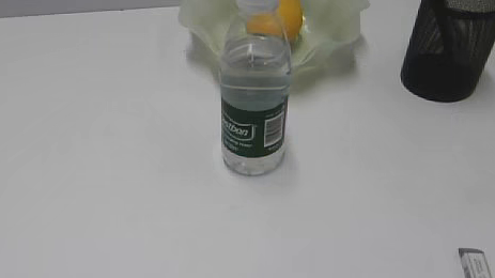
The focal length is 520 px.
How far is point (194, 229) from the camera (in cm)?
44.4
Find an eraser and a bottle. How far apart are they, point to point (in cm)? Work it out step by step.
Eraser: at (475, 264), depth ~ 40.4 cm
Bottle: at (257, 55), depth ~ 40.2 cm
Difference in the image plane ~ 23.1 cm
Depth difference = 40.4 - 40.2 = 0.2 cm
Straight-line distance = sqrt(difference in the image plane**2 + depth difference**2) = sqrt(23.1**2 + 0.2**2) = 23.1 cm
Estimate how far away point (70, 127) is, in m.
0.535
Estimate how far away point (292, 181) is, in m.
0.479
